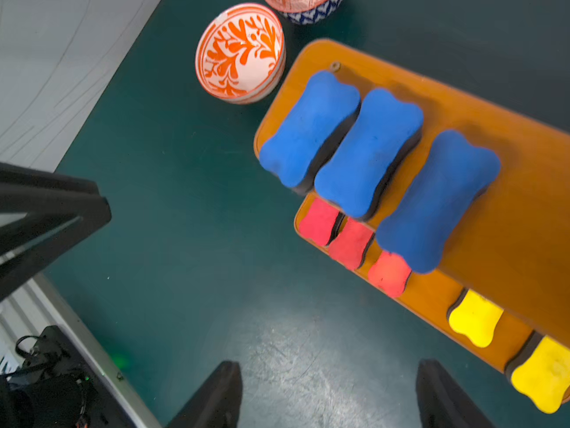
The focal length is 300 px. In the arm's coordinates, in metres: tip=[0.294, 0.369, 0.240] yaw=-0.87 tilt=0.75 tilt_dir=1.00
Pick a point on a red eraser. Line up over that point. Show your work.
Red eraser: at (348, 248)
Where the gripper would land: (379, 323)
Error right in the image ≈ -0.024 m
Error up in the image ≈ 0.069 m
Image right, in the arm's axes = (cos(yaw), sin(yaw)) = (cos(-0.87), sin(-0.87)) = (0.645, -0.764)
Image up, in the arm's axes = (-sin(yaw), cos(yaw)) = (0.764, 0.645)
Move = error right × image right + error up × image up = -0.024 × (0.645, -0.764) + 0.069 × (0.764, 0.645) = (0.037, 0.063) m
Target = tip + move = (0.294, 0.369) + (0.037, 0.063) = (0.331, 0.432) m
Distance to move = √(0.037² + 0.063²) = 0.073 m
Lined up to begin with (within 0.02 m)? 0.073 ≥ 0.02, so no
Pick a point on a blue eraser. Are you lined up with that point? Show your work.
Blue eraser: at (459, 171)
Where the gripper would land: (379, 323)
Error right in the image ≈ 0.056 m
Error up in the image ≈ 0.085 m
Image right, in the arm's axes = (cos(yaw), sin(yaw)) = (cos(-0.87), sin(-0.87)) = (0.645, -0.764)
Image up, in the arm's axes = (-sin(yaw), cos(yaw)) = (0.764, 0.645)
Move = error right × image right + error up × image up = 0.056 × (0.645, -0.764) + 0.085 × (0.764, 0.645) = (0.101, 0.012) m
Target = tip + move = (0.294, 0.369) + (0.101, 0.012) = (0.395, 0.381) m
Distance to move = √(0.101² + 0.012²) = 0.102 m
Lined up (within 0.02 m)? 0.102 ≥ 0.02, so no
